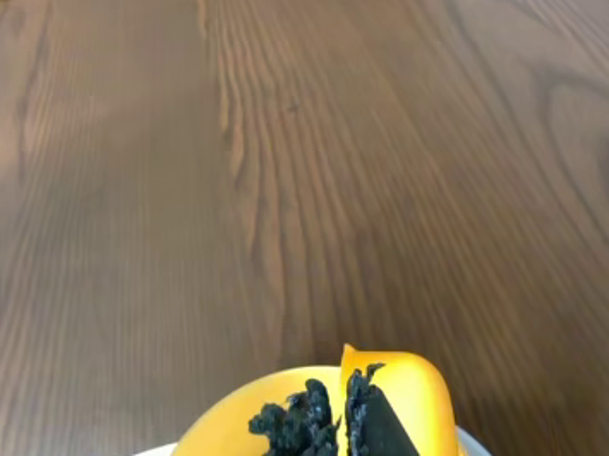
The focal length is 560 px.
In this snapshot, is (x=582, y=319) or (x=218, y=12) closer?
(x=582, y=319)

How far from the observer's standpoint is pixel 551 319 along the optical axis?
291 millimetres

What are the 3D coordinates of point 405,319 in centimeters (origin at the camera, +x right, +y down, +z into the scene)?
(5.7, 5.2, 31.2)

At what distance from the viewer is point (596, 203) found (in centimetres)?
33.2

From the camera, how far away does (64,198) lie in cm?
45.9

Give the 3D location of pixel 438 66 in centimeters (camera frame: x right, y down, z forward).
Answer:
(11.1, -13.4, 45.7)

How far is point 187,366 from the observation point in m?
0.328

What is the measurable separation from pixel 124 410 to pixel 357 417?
0.897 ft

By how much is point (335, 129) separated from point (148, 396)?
0.237 metres

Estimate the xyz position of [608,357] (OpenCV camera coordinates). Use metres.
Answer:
(0.152, 0.065, 0.271)

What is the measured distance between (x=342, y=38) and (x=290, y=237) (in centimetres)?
23.8

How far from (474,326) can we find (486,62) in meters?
0.244

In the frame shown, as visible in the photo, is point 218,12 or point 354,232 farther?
point 218,12

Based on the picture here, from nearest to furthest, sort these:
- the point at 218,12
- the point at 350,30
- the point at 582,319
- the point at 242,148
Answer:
the point at 582,319, the point at 242,148, the point at 350,30, the point at 218,12

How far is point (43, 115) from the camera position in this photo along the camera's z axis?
55.4 centimetres

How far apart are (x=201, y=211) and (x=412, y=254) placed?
16.0 centimetres

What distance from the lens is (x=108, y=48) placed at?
613 millimetres

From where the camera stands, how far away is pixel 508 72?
432mm

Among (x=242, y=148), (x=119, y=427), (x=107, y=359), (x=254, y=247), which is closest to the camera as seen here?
(x=119, y=427)

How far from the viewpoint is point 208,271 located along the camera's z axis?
14.60 inches

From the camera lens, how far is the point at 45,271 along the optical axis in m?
0.408

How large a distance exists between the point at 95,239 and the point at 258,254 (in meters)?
0.134

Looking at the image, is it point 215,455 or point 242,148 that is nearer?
point 215,455
